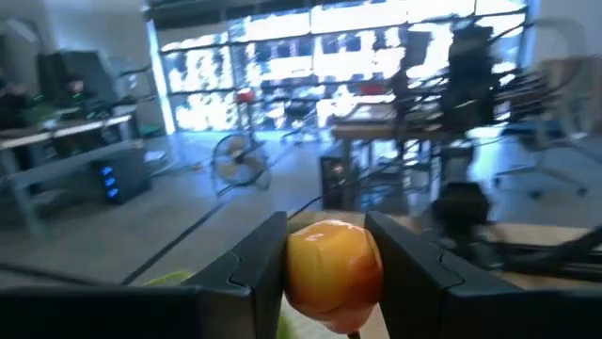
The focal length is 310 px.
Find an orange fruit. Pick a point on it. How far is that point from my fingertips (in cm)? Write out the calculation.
Where the fingertips would meet: pixel (331, 225), depth ≈ 11.0 cm
Orange fruit: pixel (331, 268), depth ≈ 7.9 cm
Ahead = object depth - fingertip depth = 7.9 - 11.0 = -3.1 cm
Right of the fingertips ≈ -0.3 cm
Down from the fingertips ≈ 0.6 cm
Total distance = sqrt(ahead^2 + right^2 + down^2) = sqrt((-3.1)^2 + (-0.3)^2 + 0.6^2) = 3.2 cm
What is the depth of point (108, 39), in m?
4.142
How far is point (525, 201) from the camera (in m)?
2.385
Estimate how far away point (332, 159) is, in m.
2.425
